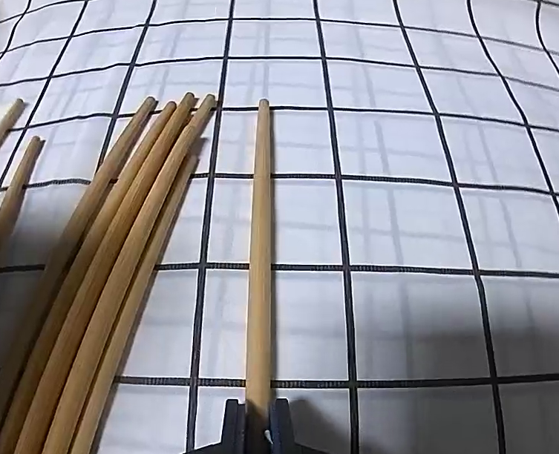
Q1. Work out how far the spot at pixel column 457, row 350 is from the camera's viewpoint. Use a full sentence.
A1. As far as I can tell, the spot at pixel column 457, row 350 is 0.134 m from the camera.

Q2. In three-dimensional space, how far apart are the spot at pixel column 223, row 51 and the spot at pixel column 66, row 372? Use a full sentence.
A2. The distance of the spot at pixel column 223, row 51 from the spot at pixel column 66, row 372 is about 0.167 m.

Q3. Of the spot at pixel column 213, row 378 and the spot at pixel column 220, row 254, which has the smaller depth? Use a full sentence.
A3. Of the spot at pixel column 213, row 378 and the spot at pixel column 220, row 254, the shallower in depth is the spot at pixel column 213, row 378.

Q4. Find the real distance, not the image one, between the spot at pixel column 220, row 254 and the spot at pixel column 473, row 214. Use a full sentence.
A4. A string stretched from the spot at pixel column 220, row 254 to the spot at pixel column 473, row 214 would measure 0.096 m.

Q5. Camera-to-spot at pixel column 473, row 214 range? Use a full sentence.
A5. The depth of the spot at pixel column 473, row 214 is 0.164 m.

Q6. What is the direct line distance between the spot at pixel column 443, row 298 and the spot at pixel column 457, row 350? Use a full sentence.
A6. The spot at pixel column 443, row 298 and the spot at pixel column 457, row 350 sit about 0.018 m from each other.

